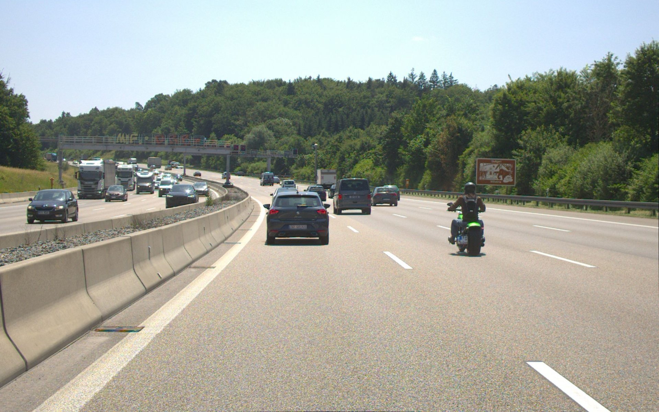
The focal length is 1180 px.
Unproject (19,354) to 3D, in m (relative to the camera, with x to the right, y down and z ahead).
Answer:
(-2.42, 1.19, 9.24)

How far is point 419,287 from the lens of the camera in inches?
700

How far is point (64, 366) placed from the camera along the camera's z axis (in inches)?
390

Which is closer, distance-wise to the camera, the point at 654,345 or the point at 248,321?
the point at 654,345

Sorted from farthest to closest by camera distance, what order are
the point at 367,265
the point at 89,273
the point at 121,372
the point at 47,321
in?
the point at 367,265, the point at 89,273, the point at 47,321, the point at 121,372

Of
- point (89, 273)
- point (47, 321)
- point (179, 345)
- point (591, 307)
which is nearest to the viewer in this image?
point (47, 321)

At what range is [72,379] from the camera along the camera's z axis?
928cm

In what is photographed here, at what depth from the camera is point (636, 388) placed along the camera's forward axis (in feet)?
29.8

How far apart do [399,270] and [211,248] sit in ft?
20.0

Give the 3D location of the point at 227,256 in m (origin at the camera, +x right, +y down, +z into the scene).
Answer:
(-2.15, 1.18, 25.20)

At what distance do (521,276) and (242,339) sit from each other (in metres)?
9.33

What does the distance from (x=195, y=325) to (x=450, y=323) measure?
9.30ft

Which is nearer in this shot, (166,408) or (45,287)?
(166,408)

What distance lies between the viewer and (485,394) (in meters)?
8.69

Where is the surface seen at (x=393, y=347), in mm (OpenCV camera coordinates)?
(632, 1375, 11182)

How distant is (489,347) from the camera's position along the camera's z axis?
36.6ft

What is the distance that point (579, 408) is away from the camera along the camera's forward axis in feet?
26.9

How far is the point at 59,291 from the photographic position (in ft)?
37.2

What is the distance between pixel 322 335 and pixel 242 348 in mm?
1283

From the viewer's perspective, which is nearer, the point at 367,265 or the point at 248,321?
the point at 248,321

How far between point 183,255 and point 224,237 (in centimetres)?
949

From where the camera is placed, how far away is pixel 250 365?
10010mm

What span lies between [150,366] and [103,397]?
57.7 inches
